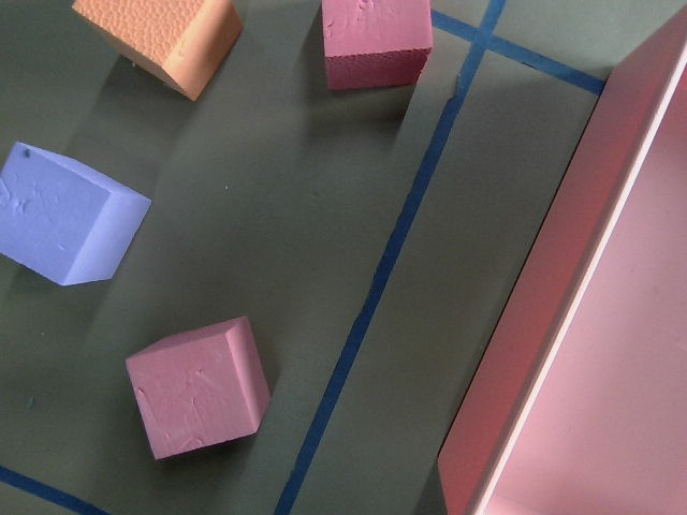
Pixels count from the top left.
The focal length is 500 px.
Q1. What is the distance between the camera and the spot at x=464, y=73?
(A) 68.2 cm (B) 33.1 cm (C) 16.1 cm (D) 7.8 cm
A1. B

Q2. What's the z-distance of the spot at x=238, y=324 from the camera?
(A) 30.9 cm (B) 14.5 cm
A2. A

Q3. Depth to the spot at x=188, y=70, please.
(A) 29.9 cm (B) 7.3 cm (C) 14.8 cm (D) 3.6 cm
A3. A

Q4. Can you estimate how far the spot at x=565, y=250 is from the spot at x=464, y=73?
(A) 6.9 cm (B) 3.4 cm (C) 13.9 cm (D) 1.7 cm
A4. C

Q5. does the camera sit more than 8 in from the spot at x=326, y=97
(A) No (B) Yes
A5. B

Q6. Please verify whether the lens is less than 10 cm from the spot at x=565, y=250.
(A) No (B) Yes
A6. A

